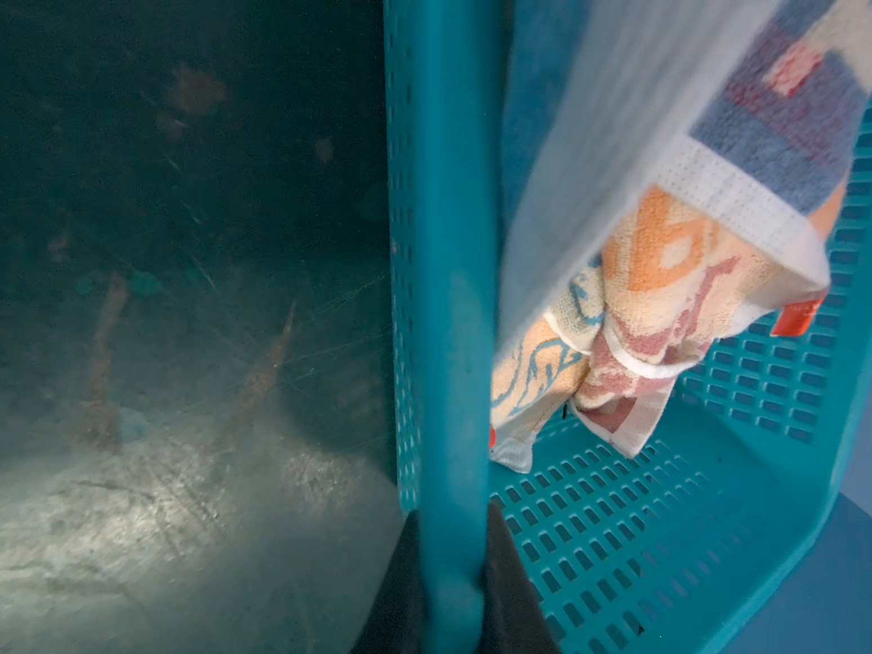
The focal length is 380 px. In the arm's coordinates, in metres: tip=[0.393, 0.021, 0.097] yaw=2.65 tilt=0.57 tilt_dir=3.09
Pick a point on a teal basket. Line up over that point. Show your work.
Teal basket: at (447, 263)
Spot straight below the gripper: (439, 530)
Gap right in the picture ≈ -0.006 m (measured in the arm's xy plane; from this camera angle, the point appears right of the landing spot)
Gap up in the picture ≈ 0.064 m
Picture right, in the arm's axes = (cos(yaw), sin(yaw)) = (cos(2.65), sin(2.65)) = (-0.882, 0.472)
Picture up, in the arm's axes = (-sin(yaw), cos(yaw)) = (-0.472, -0.882)
Move = gap right × picture right + gap up × picture up = -0.006 × (-0.882, 0.472) + 0.064 × (-0.472, -0.882) = (-0.025, -0.059) m
Goal = tip + move = (0.393, 0.021) + (-0.025, -0.059) = (0.368, -0.038) m
Length of the move = √((-0.025)² + (-0.059)²) = 0.064 m
Lined up before moving (within 0.02 m)? 0.064 ≥ 0.02, so no
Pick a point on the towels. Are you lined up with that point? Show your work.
Towels: at (656, 274)
Spot straight below the gripper: (439, 530)
Gap right in the picture ≈ 0.086 m
Gap up in the picture ≈ 0.053 m
Picture right, in the arm's axes = (cos(yaw), sin(yaw)) = (cos(2.65), sin(2.65)) = (-0.882, 0.472)
Picture up, in the arm's axes = (-sin(yaw), cos(yaw)) = (-0.472, -0.882)
Move = gap right × picture right + gap up × picture up = 0.086 × (-0.882, 0.472) + 0.053 × (-0.472, -0.882) = (-0.101, -0.006) m
Goal = tip + move = (0.393, 0.021) + (-0.101, -0.006) = (0.292, 0.015) m
Length of the move = √((-0.101)² + (-0.006)²) = 0.101 m
Lined up (within 0.02 m)? 0.101 ≥ 0.02, so no
